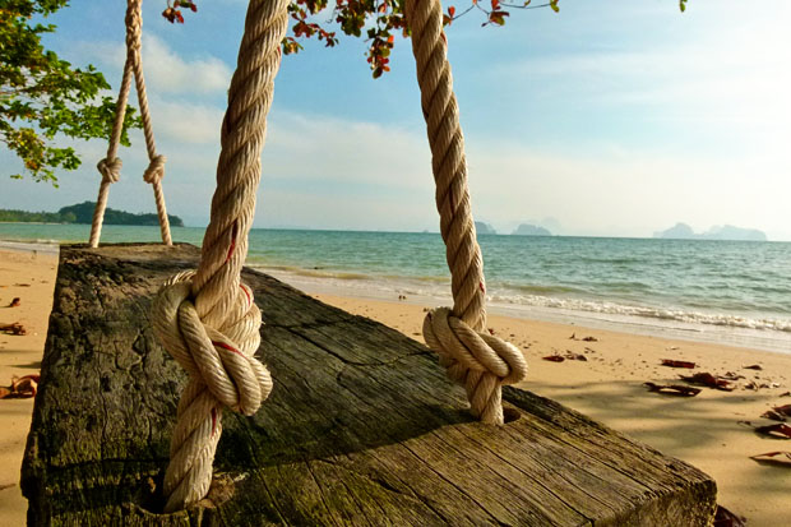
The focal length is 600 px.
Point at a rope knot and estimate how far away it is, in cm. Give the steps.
Location: (214, 345)
Edge pixels: (162, 286), (263, 400)
Apparent span = √((263 − 162)² + (400 − 286)²) = 152 px
True span ≈ 11.1 cm
Distance from the camera = focal length × true span / apparent span = 600 × 11.1 / 152 = 43.8 cm
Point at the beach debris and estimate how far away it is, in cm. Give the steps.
Location: (709, 382)
Edge pixels: (680, 375), (735, 387)
Apparent span = √((735 − 680)² + (387 − 375)²) = 56 px
True span ≈ 15.3 cm
Distance from the camera = focal length × true span / apparent span = 600 × 15.3 / 56 = 163.9 cm
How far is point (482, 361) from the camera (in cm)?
53.7
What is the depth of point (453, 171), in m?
0.53
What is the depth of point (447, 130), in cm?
52.5
